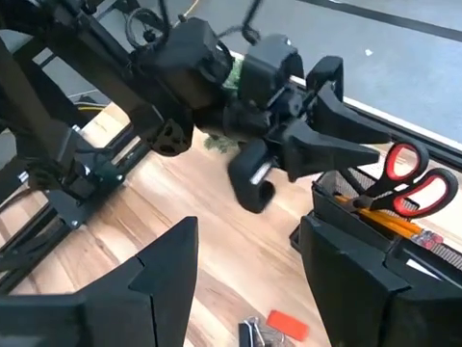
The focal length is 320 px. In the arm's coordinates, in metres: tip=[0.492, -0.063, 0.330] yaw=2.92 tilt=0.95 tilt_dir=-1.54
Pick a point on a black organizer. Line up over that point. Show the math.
Black organizer: at (431, 253)
Going straight down, the gripper lands at: (326, 329)
Error right in the picture ~ 0.139 m
Error up in the picture ~ 0.080 m
Picture right, in the arm's axes = (cos(yaw), sin(yaw)) = (cos(2.92), sin(2.92)) = (-0.976, 0.220)
Picture up, in the arm's axes = (-sin(yaw), cos(yaw)) = (-0.220, -0.976)
Move = error right * picture right + error up * picture up = 0.139 * (-0.976, 0.220) + 0.080 * (-0.220, -0.976) = (-0.153, -0.047) m
New position = tip + move = (0.492, -0.063) + (-0.153, -0.047) = (0.339, -0.110) m
Length of the move = sqrt((-0.153)**2 + (-0.047)**2) = 0.160 m
Lined up already (within 0.02 m)? 0.160 >= 0.02, so no
